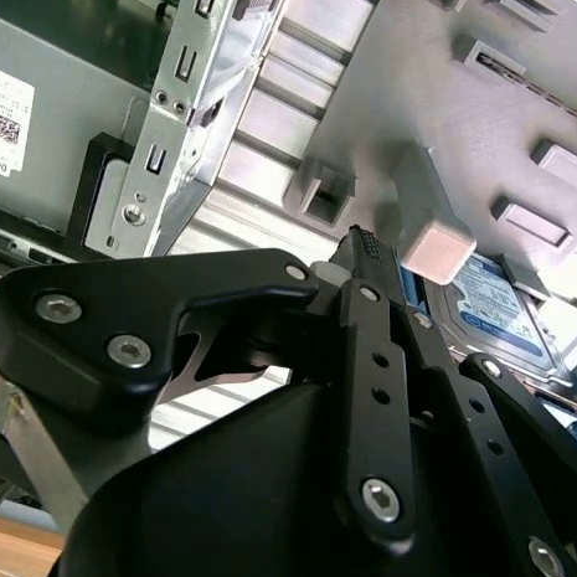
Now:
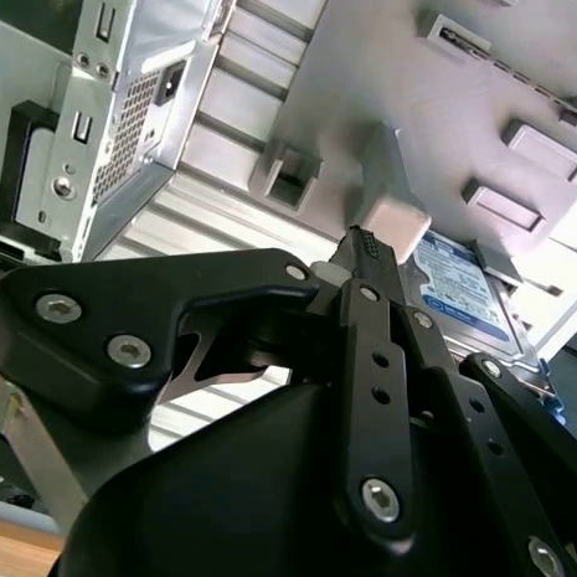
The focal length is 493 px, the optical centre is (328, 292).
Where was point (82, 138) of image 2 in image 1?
[155, 169]
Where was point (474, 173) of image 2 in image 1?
[504, 190]
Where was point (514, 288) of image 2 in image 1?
[542, 302]
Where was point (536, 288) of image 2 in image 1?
[561, 301]
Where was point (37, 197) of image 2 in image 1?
[107, 223]
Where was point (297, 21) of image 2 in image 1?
[336, 45]
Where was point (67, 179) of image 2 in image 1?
[137, 206]
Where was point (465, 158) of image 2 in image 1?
[496, 176]
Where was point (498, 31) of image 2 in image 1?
[531, 55]
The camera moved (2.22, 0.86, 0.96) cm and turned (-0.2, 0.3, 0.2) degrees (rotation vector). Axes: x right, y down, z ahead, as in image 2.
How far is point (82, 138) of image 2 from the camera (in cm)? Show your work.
Match in image 1: (155, 169)
Lens distortion: small
With the camera's turn undone = (155, 169) rotated by (0.2, -0.3, -0.2) degrees = (152, 168)
Parallax in x = 152 - 82 = 70 px
Pixels from centre = 152 - 328 = -176 px
Depth = (focal length * move right - pixels from centre * move ahead) / parallax = (493 * 2.22 - (-176) * 0.96) / 70 = (1094.46 - (-168.96)) / 70 = 1263.42 / 70 = 18.0 cm
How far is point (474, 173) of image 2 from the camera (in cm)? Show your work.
Match in image 1: (504, 190)
Lens distortion: small
With the camera's turn undone = (504, 190) rotated by (0.2, -0.3, -0.2) degrees = (501, 188)
Parallax in x = 501 - 474 = 27 px
Pixels from centre = 501 - 328 = 173 px
Depth = (focal length * move right - pixels from centre * move ahead) / parallax = (493 * 2.22 - 173 * 0.96) / 27 = (1094.46 - 166.08) / 27 = 928.38 / 27 = 34.4 cm
